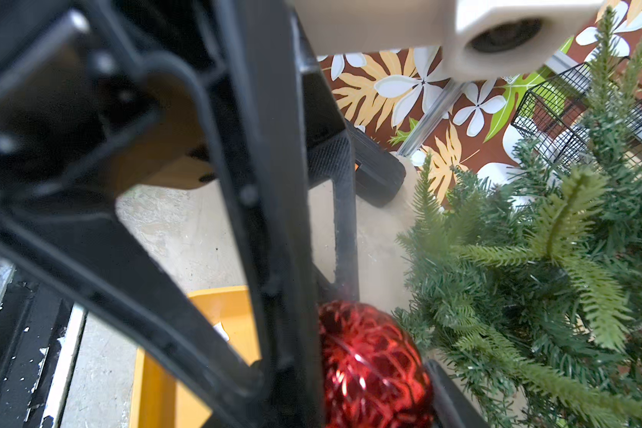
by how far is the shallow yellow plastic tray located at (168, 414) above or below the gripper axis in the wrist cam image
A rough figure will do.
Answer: In gripper coordinates, the vertical delta from the gripper's pointing axis to the shallow yellow plastic tray is 17 cm down.
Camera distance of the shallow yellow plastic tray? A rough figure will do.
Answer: The camera sees the shallow yellow plastic tray at a depth of 25 cm.
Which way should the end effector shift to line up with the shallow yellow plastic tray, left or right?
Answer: The shallow yellow plastic tray is positioned to the gripper's left.
